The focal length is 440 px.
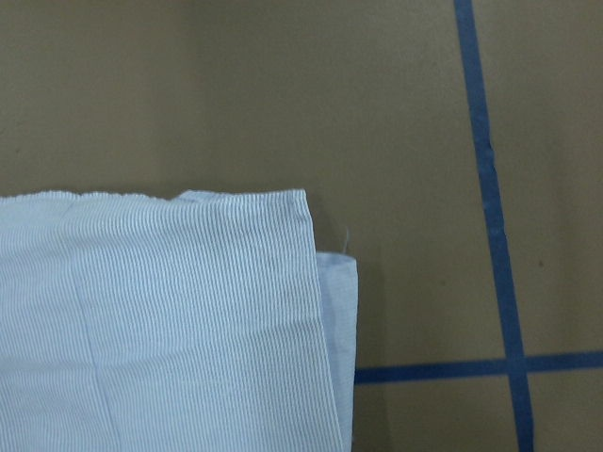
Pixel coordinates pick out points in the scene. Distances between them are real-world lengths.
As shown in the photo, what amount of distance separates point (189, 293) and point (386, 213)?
0.427 ft

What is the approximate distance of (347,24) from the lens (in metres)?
0.27

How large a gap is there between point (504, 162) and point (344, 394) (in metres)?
0.16

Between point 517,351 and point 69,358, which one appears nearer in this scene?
point 517,351

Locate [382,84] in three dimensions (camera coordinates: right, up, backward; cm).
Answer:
(4.9, 8.6, -26.6)

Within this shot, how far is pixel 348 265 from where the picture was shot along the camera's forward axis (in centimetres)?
25.8

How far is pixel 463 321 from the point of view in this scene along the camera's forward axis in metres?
0.25

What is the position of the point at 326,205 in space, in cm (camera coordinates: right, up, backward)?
(1.5, 1.2, -27.2)

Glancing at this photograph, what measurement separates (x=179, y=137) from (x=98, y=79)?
7.7 centimetres

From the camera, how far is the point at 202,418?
0.27m

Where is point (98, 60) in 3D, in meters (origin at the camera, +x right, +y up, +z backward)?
(-0.144, 0.116, -0.307)

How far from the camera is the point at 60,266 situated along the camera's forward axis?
284 mm

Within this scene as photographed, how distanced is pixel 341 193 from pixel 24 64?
0.836 ft

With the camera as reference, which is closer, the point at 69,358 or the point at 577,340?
the point at 577,340

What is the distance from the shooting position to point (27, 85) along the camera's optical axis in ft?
1.05

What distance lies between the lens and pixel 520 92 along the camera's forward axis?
249 mm

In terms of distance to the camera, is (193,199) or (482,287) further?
(193,199)

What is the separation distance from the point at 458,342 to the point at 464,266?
45 mm

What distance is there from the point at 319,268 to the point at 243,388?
0.09 meters

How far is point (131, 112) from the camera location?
0.984ft

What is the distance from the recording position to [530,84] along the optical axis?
24.8 centimetres
